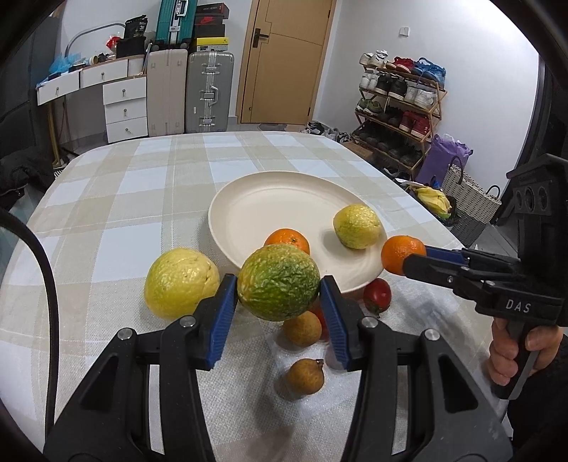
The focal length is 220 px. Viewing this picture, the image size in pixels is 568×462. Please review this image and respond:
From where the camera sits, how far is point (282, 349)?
16.9 centimetres

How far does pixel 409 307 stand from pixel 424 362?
0.668 ft

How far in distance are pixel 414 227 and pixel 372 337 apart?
374mm

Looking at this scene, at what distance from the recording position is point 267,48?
2.149 meters

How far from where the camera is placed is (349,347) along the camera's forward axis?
0.069 metres

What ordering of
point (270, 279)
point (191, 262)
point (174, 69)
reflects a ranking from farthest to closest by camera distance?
1. point (174, 69)
2. point (191, 262)
3. point (270, 279)

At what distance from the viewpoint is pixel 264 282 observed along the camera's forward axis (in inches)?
4.30

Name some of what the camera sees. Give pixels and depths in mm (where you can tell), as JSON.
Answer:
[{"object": "pale yellow citrus", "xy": [357, 226], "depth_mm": 249}, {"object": "wrinkled green-yellow citrus", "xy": [279, 283], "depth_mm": 109}, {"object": "shoe rack", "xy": [398, 103]}, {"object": "cream plate", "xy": [263, 206], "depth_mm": 319}, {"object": "larger yellow citrus", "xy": [181, 283], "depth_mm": 143}]

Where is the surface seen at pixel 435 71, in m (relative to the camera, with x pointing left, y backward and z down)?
(-1.257, -1.068, -1.210)

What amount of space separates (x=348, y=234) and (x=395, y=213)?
0.199 meters

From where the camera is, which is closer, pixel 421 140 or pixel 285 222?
pixel 285 222

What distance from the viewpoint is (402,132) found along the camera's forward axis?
5.109ft

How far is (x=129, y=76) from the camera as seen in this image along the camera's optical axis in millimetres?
1225

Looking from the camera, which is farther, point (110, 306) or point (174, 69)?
point (174, 69)

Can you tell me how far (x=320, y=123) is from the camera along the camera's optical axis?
2.966 meters

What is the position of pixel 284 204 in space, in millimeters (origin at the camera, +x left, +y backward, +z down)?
(-9, -333, -30)

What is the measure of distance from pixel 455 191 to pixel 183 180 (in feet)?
4.224

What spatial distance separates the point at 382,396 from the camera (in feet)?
0.136
